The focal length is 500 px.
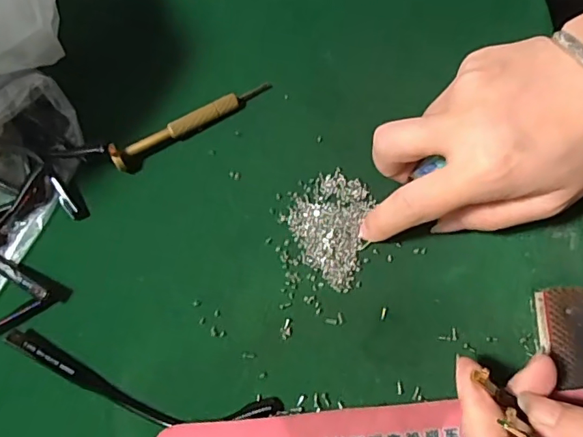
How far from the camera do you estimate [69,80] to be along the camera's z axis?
27.5cm

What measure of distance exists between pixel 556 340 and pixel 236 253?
0.524 feet

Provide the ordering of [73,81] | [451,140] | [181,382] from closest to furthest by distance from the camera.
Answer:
[451,140] → [181,382] → [73,81]

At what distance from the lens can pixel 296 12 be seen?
29.8 centimetres

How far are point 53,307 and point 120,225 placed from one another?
2.04 inches

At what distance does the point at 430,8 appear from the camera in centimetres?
29.8

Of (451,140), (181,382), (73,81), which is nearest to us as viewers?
(451,140)

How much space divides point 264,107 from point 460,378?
6.72 inches

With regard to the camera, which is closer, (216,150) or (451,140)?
(451,140)

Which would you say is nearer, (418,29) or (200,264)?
(200,264)

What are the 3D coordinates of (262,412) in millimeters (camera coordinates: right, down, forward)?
(-13, 89, 235)

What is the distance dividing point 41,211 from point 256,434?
6.30 inches

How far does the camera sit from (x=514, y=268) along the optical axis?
0.832ft

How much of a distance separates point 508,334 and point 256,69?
0.20 meters

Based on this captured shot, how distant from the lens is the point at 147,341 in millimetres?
249

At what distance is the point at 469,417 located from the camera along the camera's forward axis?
7.69 inches

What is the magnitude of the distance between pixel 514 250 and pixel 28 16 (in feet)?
0.84

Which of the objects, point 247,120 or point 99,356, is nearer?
point 99,356

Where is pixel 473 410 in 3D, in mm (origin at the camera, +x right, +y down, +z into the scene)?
(70, 74, 197)

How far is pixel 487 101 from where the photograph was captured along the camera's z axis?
20.8cm

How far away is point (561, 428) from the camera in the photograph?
0.627 feet

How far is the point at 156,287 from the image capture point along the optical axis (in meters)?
0.26

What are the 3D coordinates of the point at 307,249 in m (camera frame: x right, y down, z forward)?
(0.008, 0.016, 0.258)
